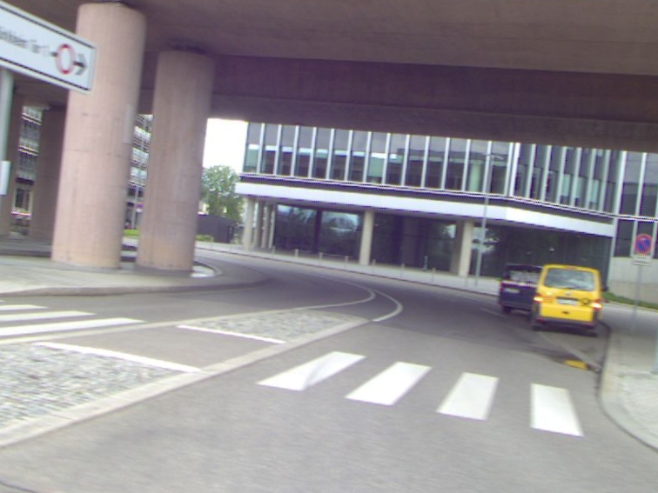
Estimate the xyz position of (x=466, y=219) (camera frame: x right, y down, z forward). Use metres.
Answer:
(10.53, -2.01, 67.46)

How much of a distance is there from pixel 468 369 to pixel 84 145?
14863 millimetres

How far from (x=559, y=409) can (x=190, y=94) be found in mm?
20923

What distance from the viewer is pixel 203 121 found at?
96.6ft

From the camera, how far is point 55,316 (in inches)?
533

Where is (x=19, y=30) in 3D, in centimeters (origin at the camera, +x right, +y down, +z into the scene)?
(-279, -187, 764)

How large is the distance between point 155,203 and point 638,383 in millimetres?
18676

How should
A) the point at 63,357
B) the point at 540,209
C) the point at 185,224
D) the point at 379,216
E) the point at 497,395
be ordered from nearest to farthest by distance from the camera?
the point at 63,357, the point at 497,395, the point at 185,224, the point at 540,209, the point at 379,216

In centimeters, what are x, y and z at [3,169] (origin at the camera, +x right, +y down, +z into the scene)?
(-1701, -386, 4409)

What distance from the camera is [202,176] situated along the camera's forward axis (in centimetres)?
2976

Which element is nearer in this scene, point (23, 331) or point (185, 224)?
point (23, 331)

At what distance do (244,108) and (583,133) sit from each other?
1579 centimetres

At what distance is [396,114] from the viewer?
38.7m

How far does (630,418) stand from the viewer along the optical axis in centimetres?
1073

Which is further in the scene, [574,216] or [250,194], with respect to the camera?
[250,194]

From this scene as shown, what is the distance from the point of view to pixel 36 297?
16746mm

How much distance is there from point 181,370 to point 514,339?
13313mm

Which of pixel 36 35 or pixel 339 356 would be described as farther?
pixel 339 356

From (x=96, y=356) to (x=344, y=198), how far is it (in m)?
60.8

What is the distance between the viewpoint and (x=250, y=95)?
3935 cm

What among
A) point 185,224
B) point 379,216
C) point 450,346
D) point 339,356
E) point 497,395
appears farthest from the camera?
point 379,216

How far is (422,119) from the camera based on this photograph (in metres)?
39.3

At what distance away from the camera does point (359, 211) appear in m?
79.1
